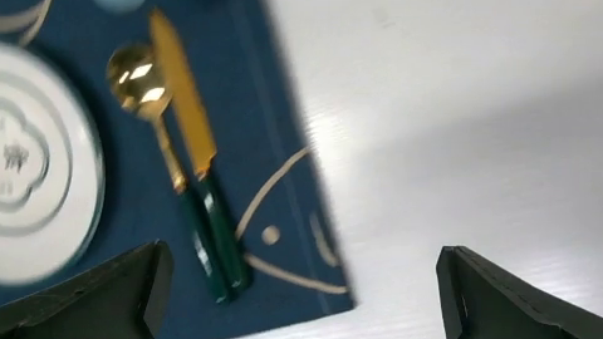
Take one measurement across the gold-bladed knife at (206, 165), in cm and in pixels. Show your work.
Physical size ≈ 19.5 cm
Edge pixels: (158, 9), (244, 288)
Apparent size = √((244 - 158)² + (288 - 9)²) = 292 px
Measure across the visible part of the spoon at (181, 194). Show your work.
Physical size ≈ 18.4 cm
Edge pixels: (123, 48), (224, 301)
Apparent size = √((224 - 123)² + (301 - 48)²) = 272 px
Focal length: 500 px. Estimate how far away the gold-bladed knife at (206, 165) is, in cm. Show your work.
Depth = focal length × physical size / apparent size = 500 × 19.5 / 292 = 33.4 cm
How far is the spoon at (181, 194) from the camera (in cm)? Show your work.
Depth = focal length × physical size / apparent size = 500 × 18.4 / 272 = 33.8 cm
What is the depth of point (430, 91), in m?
0.303
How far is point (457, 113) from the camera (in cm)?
30.2
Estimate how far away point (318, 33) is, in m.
0.309
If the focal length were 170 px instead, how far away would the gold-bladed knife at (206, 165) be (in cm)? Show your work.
Depth = focal length × physical size / apparent size = 170 × 19.5 / 292 = 11.4 cm
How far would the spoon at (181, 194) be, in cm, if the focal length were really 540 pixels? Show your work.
Depth = focal length × physical size / apparent size = 540 × 18.4 / 272 = 36.5 cm
